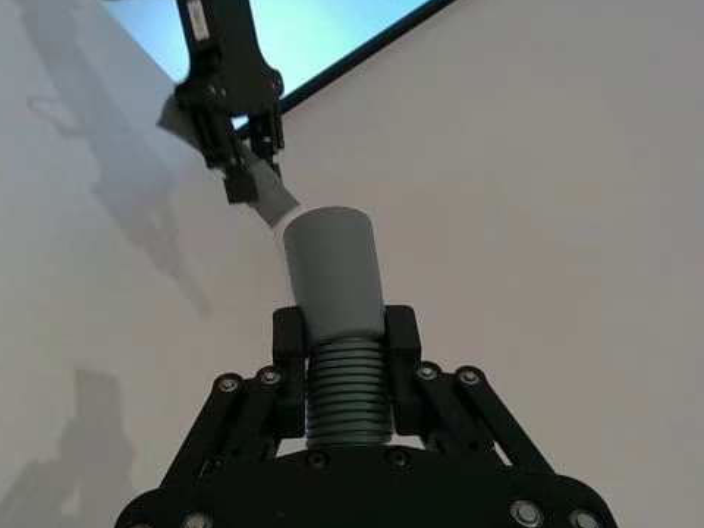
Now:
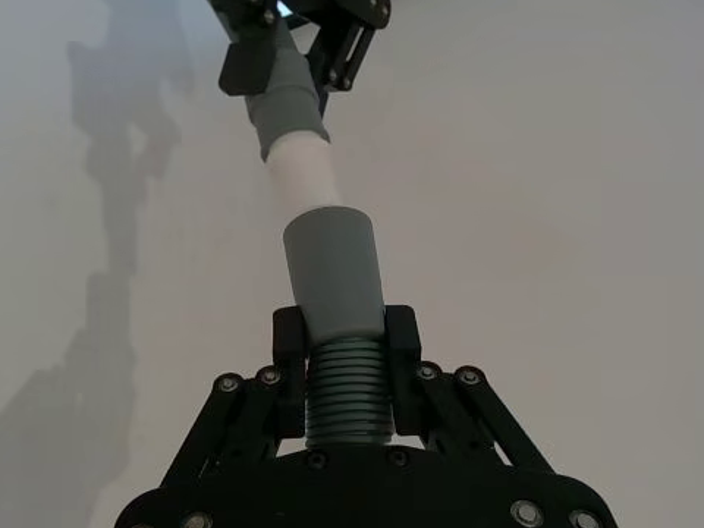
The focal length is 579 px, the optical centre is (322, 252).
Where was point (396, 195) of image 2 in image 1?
hidden
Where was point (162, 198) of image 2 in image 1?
[163, 342]
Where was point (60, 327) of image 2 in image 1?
[102, 491]
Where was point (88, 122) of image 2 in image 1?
[85, 292]
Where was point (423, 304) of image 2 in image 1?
hidden
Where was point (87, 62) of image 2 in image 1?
[72, 238]
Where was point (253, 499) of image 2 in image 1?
on the gripper
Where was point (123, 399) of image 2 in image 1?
out of view
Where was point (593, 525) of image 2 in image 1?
on the gripper
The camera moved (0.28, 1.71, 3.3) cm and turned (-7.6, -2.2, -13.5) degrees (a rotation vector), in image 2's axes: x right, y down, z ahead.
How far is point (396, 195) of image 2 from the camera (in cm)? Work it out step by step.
In image 1: hidden, so can't triangulate
Estimated depth ≈ 58.6 cm
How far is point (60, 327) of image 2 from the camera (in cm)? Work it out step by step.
In image 1: (102, 491)
Lens distortion: small
Corrected for the turn = (102, 491) rotated by (7.6, 2.2, 13.5) degrees = (97, 352)
Parallax in x = 97 − 60 = 37 px
Pixels from centre = 97 − 322 = -225 px
Depth = (focal length × move right − pixels from centre × move ahead) ÷ parallax = (579 × 0.28 − (-225) × 3.3) ÷ 37 = (162.12 − (-742.5)) ÷ 37 = 904.62 ÷ 37 = 24.4 cm
